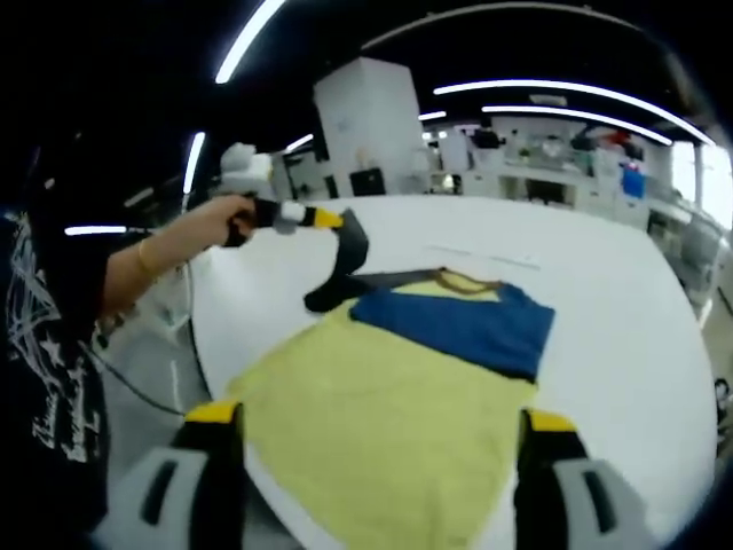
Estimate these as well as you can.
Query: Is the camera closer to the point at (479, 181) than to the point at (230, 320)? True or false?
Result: false
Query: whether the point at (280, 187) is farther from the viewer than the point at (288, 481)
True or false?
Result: true
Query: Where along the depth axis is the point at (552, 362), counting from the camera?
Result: 0.234m
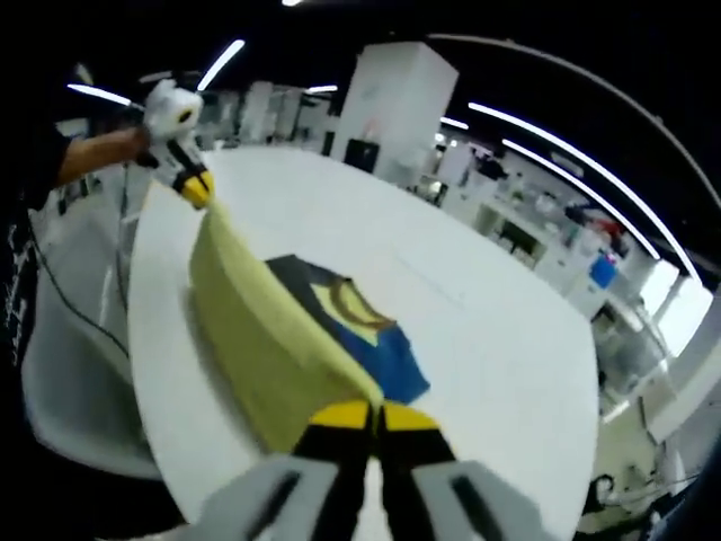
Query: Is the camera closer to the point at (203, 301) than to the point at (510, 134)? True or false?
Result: true
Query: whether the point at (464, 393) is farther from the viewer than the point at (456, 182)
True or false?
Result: false
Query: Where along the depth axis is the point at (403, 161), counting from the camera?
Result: 2.517m
